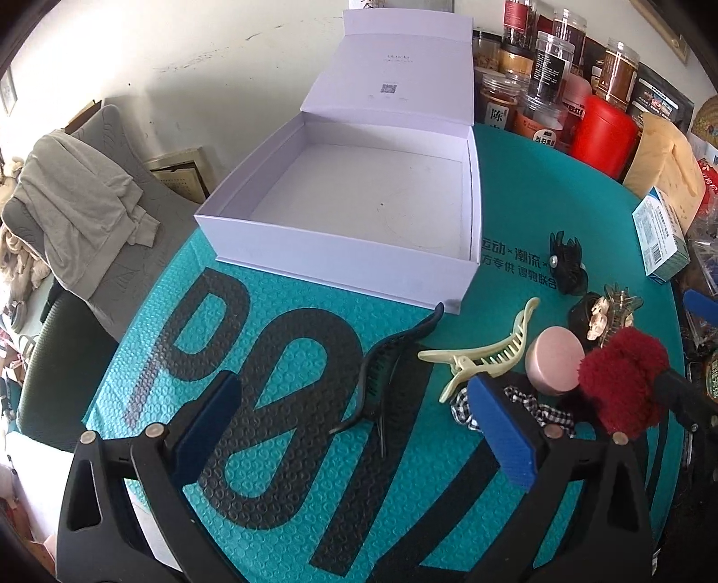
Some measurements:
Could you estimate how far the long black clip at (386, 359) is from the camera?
7.4 inches.
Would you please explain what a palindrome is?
A palindrome is a word or phrase that reads the same forwards and backwards, such as "level".
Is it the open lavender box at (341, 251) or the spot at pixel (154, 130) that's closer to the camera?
The open lavender box at (341, 251).
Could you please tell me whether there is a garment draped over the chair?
Yes, there is.
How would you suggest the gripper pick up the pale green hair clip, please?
Gently, by its middle, without squeezing hard.
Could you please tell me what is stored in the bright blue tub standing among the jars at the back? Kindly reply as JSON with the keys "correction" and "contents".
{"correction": "The tub among the jars is red, not bright blue.", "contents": "not visible"}
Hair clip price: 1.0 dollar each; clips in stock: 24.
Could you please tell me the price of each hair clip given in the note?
1.0 dollar each.
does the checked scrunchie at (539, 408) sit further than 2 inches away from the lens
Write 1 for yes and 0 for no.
1
